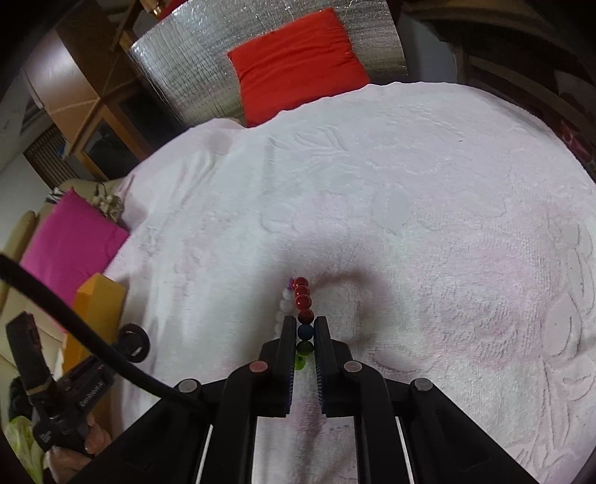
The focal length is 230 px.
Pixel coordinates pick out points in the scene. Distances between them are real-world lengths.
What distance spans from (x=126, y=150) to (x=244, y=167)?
81.2 cm

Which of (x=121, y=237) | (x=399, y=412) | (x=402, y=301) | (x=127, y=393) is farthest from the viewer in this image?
(x=121, y=237)

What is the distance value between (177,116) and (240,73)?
40.9 centimetres

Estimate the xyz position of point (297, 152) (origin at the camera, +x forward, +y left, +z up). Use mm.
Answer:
(312, 6, 162)

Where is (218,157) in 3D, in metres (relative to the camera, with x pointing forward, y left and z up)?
(0.462, 0.190, 0.240)

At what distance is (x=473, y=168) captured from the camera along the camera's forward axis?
179 millimetres

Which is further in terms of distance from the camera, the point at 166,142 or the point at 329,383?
the point at 166,142

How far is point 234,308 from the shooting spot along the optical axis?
0.198 m

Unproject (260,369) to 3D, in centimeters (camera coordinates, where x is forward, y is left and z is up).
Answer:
(7.7, 1.5, -3.9)

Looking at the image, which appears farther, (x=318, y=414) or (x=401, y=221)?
(x=401, y=221)

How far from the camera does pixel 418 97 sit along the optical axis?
0.307 metres

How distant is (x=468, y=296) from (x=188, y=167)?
56.9 cm

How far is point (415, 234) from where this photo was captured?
6.63 inches

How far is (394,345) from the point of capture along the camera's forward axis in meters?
0.132

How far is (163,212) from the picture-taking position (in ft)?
1.419

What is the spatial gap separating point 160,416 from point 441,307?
16.5 centimetres

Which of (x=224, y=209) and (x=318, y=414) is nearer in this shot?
(x=318, y=414)

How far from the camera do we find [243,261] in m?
0.224

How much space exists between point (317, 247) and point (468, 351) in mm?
146

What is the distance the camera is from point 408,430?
55mm

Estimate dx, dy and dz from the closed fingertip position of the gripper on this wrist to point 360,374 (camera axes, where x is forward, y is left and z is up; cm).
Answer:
(-5.6, -2.0, -0.4)

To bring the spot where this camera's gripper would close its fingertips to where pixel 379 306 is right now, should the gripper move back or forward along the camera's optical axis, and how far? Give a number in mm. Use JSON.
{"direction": "forward", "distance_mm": 21}

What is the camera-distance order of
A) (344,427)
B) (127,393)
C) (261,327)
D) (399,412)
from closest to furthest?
1. (399,412)
2. (344,427)
3. (261,327)
4. (127,393)

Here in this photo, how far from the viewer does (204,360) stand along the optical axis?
182 mm

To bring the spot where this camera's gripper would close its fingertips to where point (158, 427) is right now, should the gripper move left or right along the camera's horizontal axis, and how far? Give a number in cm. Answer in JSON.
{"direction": "left", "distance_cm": 4.6}

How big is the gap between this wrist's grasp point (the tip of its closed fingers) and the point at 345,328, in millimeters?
37

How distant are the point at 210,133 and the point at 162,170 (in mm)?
164
